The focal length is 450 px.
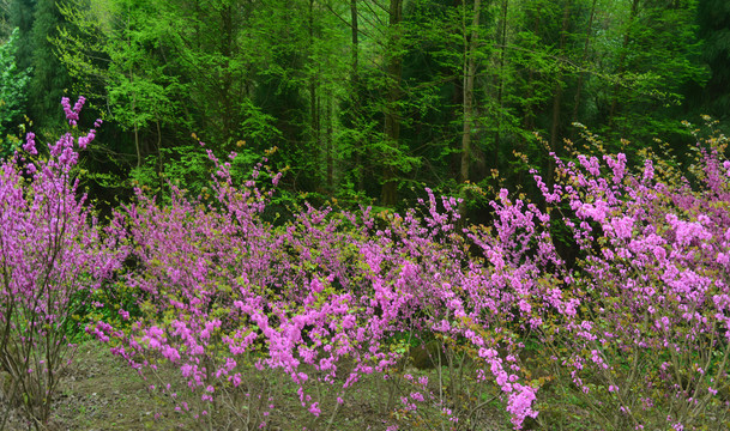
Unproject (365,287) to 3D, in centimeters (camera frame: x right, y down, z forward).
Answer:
(0, 102, 638)

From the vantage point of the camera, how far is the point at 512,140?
42.0ft

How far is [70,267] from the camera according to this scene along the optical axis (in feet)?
14.3

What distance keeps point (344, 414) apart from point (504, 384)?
9.69ft

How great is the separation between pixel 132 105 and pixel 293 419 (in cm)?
839

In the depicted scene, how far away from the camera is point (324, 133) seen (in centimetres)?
992

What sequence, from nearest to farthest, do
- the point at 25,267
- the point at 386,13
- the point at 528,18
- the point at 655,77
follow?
the point at 25,267
the point at 655,77
the point at 386,13
the point at 528,18

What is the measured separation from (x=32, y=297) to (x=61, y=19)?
541 inches

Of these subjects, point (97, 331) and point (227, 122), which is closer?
point (97, 331)

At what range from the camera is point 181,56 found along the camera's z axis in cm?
1038

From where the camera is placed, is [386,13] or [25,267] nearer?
[25,267]

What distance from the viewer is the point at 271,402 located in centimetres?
362

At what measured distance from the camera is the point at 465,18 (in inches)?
309

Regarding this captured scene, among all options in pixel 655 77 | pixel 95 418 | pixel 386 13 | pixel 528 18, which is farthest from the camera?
pixel 528 18

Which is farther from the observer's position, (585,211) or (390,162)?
(390,162)

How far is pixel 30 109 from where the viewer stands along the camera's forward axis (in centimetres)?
1437

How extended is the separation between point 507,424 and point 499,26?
11466 mm

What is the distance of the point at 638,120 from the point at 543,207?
10.7ft

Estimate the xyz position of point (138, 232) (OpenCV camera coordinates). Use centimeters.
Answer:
(-348, 27, 695)

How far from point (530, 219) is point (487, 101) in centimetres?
488

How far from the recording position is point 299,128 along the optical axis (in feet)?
37.6

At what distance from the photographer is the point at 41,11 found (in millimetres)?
13836

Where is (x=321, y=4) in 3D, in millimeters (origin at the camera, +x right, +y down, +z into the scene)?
(-935, -4583, 9805)
